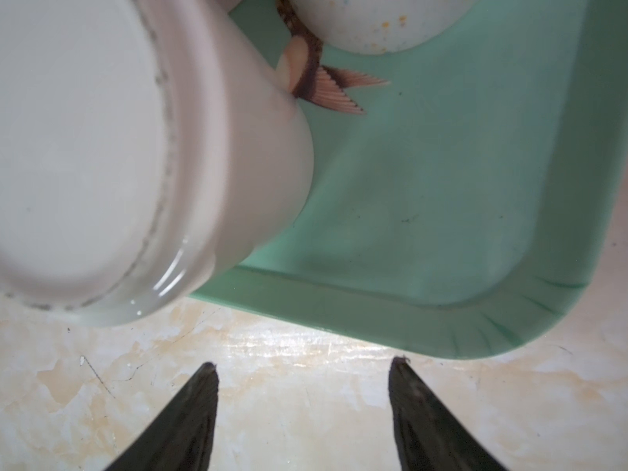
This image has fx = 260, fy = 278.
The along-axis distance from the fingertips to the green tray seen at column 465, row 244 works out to 3.6 cm.
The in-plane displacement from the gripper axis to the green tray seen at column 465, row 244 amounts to 6.9 cm right and 3.1 cm up.
